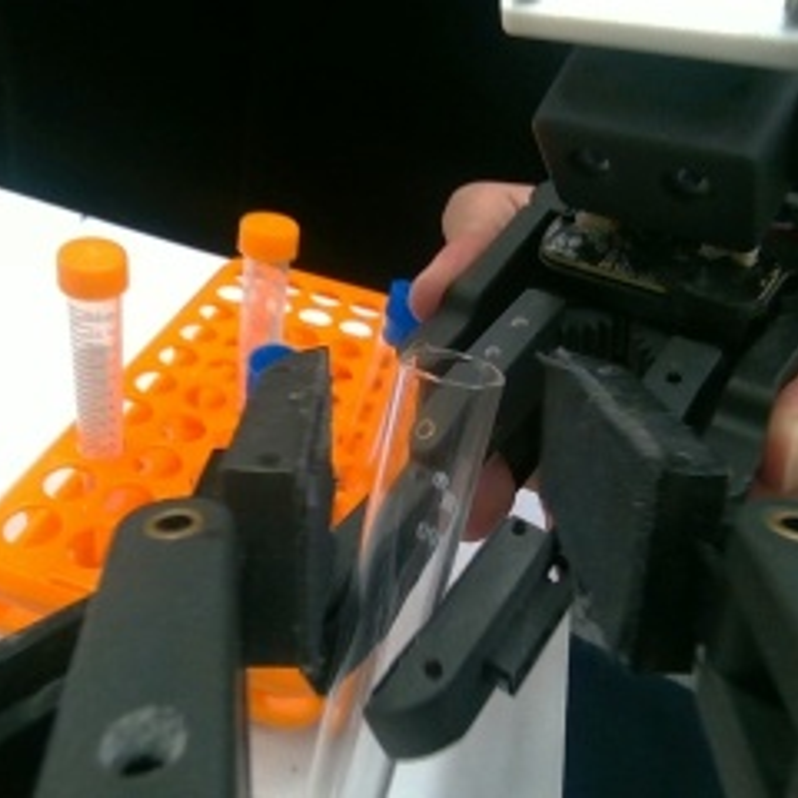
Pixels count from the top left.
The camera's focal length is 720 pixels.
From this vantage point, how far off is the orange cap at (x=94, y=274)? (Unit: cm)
21.5cm
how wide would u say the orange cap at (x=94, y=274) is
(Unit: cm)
2.0cm
